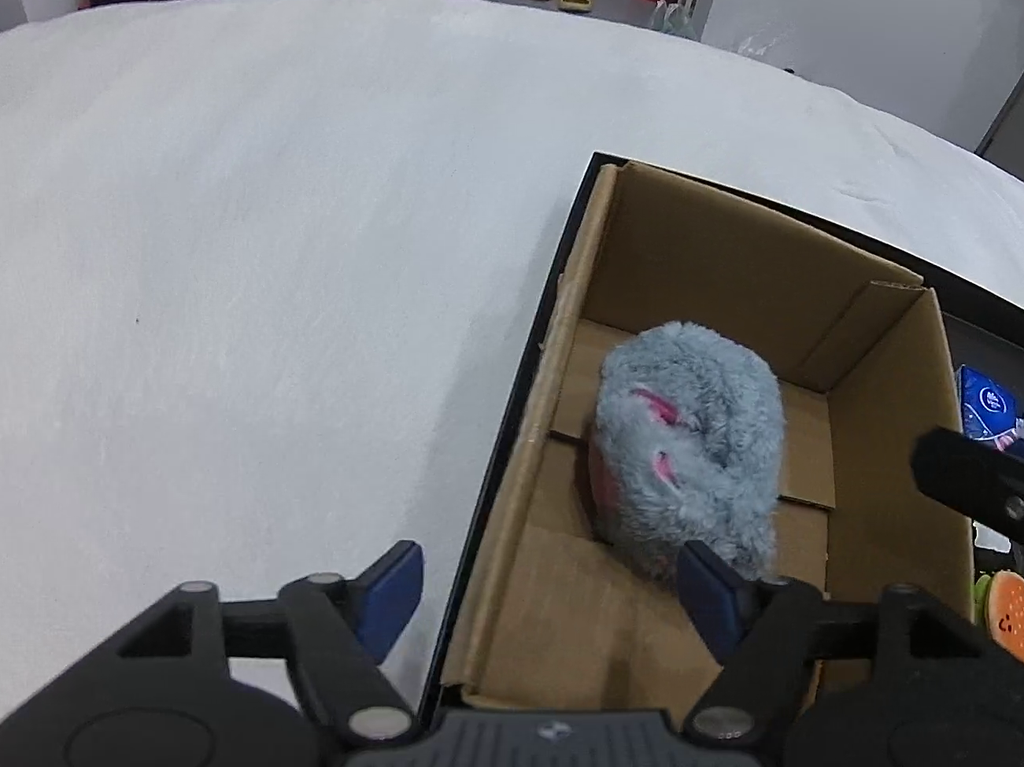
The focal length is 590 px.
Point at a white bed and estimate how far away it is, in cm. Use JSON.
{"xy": [242, 280], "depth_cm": 28.2}
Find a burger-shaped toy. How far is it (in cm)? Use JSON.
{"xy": [1011, 608], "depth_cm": 20.2}
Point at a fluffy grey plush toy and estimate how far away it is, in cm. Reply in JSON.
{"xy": [688, 461], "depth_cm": 18.4}
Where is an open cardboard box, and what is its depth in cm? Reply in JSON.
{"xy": [715, 265], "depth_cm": 23.2}
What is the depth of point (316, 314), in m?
0.275
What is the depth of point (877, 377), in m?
0.233
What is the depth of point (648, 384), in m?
0.198
